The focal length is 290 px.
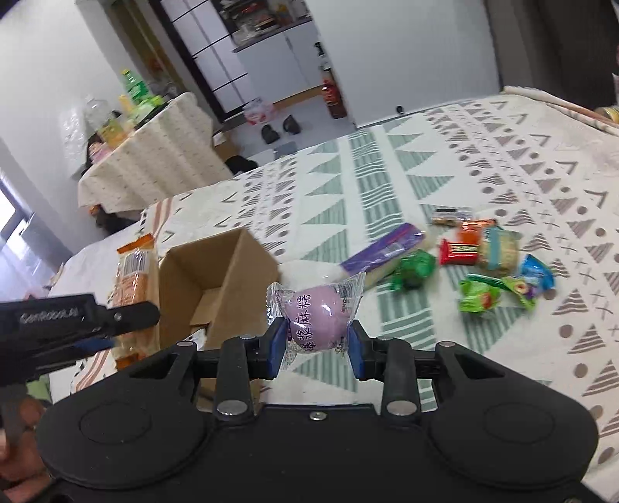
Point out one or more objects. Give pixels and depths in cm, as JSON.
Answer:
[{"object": "purple round mochi packet", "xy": [315, 315], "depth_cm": 12.8}]

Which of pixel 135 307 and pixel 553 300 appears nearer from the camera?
pixel 135 307

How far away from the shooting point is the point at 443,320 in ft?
0.88

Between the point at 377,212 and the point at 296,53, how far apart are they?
96.72 inches

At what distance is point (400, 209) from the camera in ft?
1.32

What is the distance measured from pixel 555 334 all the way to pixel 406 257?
0.18 meters

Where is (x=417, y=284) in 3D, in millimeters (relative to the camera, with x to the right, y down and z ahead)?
(111, 34, 309)

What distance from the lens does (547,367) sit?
0.607 ft

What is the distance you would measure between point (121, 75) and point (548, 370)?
82.38 inches

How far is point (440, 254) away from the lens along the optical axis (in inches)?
12.24

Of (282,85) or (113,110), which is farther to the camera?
(282,85)

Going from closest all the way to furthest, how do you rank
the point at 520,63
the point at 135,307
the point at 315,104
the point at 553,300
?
the point at 135,307 → the point at 553,300 → the point at 520,63 → the point at 315,104

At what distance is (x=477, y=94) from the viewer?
1287 millimetres

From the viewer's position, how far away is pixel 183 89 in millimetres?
2639

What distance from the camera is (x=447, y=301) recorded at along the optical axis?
278 mm

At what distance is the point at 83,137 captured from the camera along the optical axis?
1.23 meters

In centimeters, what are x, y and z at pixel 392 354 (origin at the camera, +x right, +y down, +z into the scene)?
(2.4, 3.2, 8.6)

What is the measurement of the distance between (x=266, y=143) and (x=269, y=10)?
160.9 centimetres
